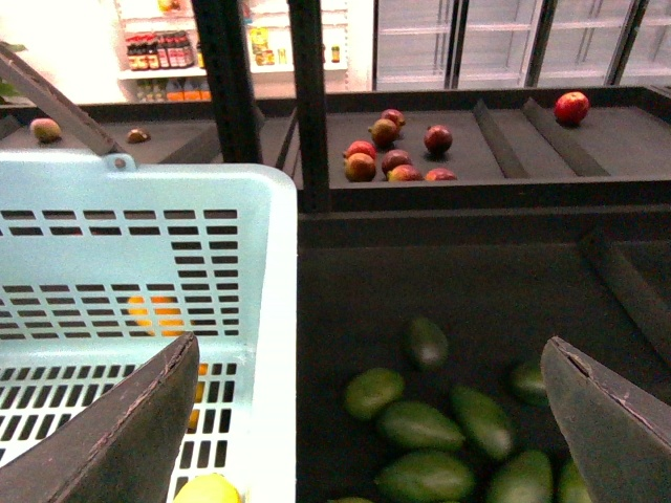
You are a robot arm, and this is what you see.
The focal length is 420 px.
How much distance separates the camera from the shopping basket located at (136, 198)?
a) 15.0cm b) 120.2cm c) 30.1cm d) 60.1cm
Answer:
c
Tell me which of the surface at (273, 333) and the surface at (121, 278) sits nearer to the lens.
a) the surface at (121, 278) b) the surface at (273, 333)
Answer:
b
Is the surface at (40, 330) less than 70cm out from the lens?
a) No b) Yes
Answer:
b
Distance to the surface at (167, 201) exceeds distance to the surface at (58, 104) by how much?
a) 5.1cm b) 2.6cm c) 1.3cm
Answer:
a
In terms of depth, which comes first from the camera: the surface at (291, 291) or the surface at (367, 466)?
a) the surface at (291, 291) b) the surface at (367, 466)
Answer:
a
